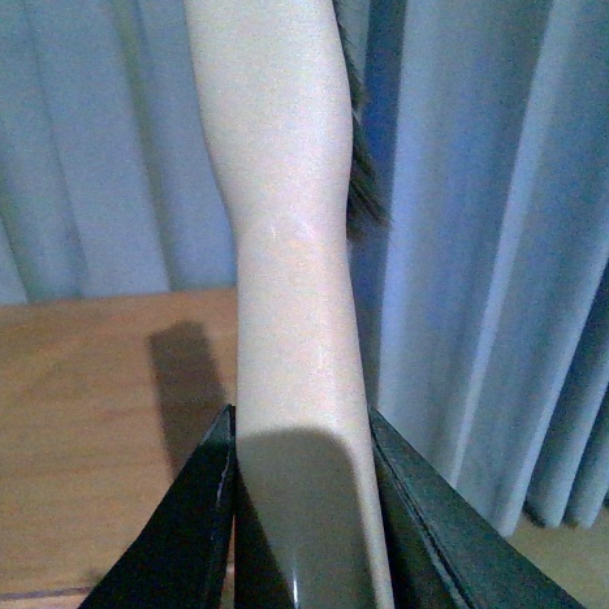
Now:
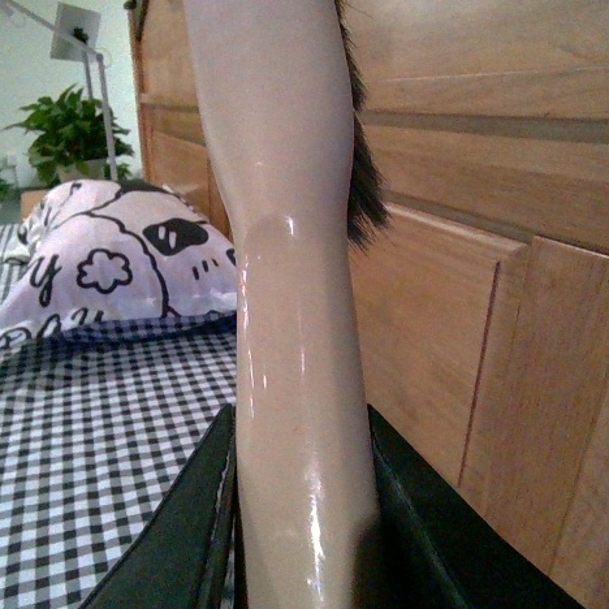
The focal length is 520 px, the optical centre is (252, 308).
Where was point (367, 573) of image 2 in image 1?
on the gripper
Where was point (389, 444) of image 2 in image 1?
on the gripper
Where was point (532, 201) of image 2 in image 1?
out of view
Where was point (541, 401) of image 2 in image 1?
out of view
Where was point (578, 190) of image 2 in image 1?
out of view
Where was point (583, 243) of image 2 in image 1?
out of view
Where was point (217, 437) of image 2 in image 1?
on the gripper
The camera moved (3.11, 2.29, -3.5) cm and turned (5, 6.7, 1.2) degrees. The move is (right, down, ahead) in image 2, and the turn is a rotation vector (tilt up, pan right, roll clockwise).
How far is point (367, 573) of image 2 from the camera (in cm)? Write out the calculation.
Match in image 1: it moves with the camera, so can't triangulate
Depth ~ 7.6 cm
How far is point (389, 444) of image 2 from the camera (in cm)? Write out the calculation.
Match in image 1: it moves with the camera, so can't triangulate
Depth ~ 8.4 cm
